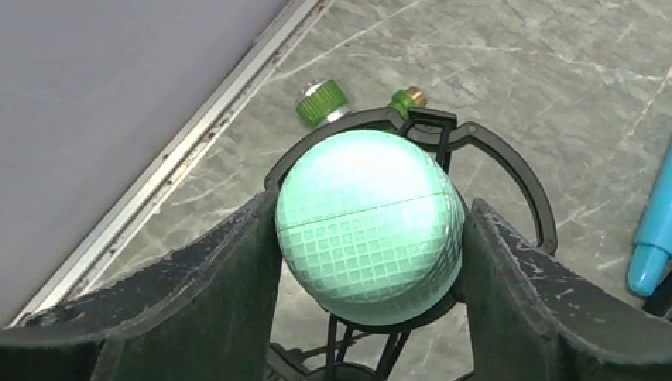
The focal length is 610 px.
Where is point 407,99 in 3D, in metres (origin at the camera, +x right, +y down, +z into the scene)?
(0.058, -0.073, 0.483)

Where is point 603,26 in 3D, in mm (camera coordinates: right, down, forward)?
(242, -148, 518)

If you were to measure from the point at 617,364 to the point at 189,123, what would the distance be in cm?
51.5

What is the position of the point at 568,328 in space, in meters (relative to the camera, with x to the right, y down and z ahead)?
(0.028, 0.016, 0.072)

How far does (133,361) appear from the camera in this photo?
0.223 ft

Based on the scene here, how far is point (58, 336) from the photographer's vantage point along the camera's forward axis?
6.7 centimetres

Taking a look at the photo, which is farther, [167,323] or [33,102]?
[33,102]

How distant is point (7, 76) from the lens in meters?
0.341

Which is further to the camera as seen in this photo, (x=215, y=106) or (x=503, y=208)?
(x=215, y=106)

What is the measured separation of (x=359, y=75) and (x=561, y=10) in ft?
0.638

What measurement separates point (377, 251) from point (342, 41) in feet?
1.382

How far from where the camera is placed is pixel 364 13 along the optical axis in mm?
528

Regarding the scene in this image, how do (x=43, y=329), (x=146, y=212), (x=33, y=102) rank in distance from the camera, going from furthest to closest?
(x=146, y=212) → (x=33, y=102) → (x=43, y=329)

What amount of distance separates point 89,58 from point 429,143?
27.1cm

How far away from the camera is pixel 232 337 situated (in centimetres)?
10.5

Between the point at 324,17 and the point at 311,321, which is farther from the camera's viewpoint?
the point at 324,17

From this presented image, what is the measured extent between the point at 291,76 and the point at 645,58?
314mm

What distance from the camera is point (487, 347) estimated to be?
10.7 centimetres

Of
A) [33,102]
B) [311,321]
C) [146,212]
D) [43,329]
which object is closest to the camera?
[43,329]

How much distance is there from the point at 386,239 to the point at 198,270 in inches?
1.65

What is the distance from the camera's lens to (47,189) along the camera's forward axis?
1.445 ft

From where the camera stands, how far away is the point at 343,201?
0.128 metres

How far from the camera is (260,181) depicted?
49.8 cm
